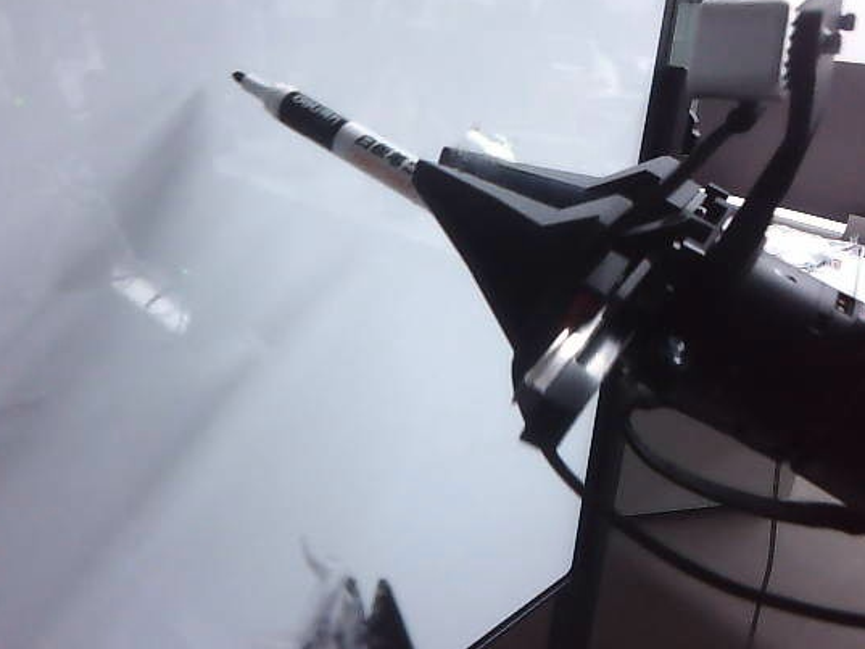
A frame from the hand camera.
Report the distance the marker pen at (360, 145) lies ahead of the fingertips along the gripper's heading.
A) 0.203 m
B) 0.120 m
A

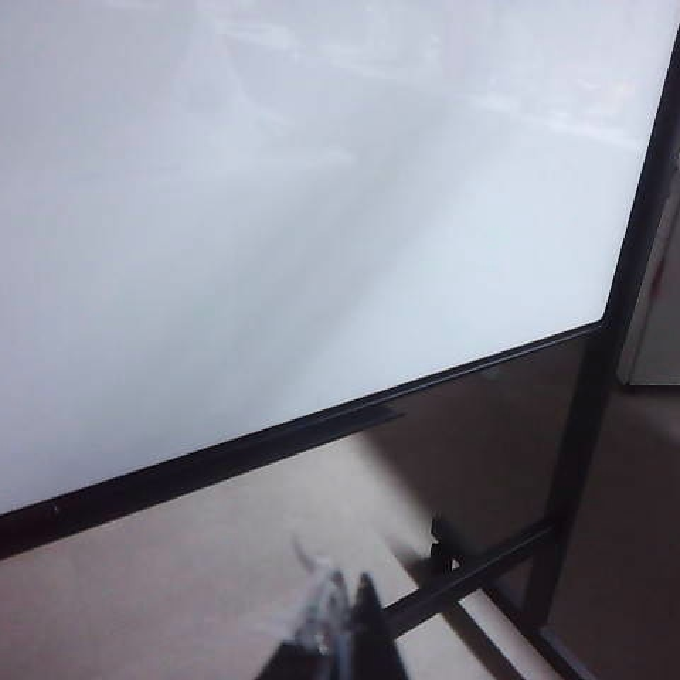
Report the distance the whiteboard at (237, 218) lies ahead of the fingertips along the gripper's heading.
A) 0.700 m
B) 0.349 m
B

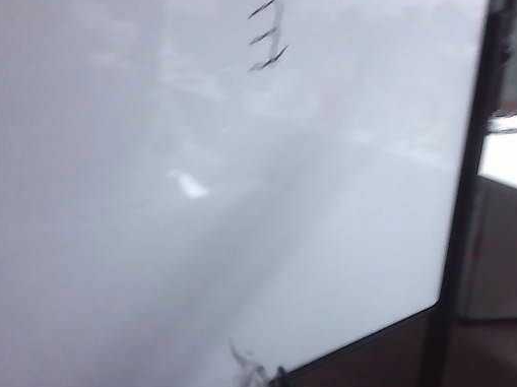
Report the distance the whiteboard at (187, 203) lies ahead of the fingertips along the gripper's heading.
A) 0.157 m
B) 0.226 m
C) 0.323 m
C

